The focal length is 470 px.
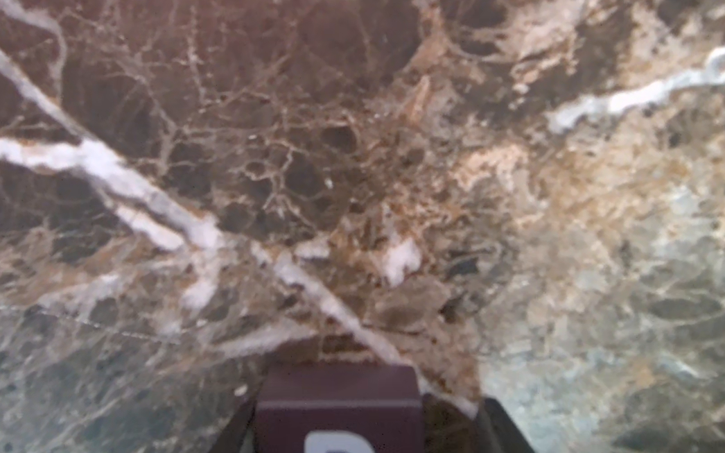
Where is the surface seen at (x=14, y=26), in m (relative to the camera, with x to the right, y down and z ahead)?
(-0.072, -0.039, 0.093)

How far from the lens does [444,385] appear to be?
0.103m

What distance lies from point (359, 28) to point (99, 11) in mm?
54

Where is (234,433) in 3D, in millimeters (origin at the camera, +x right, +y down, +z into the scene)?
(-23, 34, 89)

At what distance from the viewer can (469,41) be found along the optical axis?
0.093 meters

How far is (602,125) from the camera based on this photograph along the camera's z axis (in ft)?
0.311

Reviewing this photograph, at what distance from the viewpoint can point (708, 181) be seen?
0.316 feet

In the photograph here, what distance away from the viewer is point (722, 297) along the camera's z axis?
100 millimetres

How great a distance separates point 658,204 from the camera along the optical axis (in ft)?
0.318

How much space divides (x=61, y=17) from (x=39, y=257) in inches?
1.86

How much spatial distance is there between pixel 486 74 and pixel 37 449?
120mm

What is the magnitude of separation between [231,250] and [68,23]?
0.055 metres

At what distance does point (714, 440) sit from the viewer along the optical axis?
0.341 feet

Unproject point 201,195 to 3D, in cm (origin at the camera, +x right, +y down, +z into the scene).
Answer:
(-3.4, -0.7, 9.8)

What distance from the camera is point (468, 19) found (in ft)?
0.302

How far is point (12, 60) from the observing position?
0.094 meters

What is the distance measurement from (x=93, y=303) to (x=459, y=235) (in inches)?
3.06

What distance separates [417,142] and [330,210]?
2.2cm
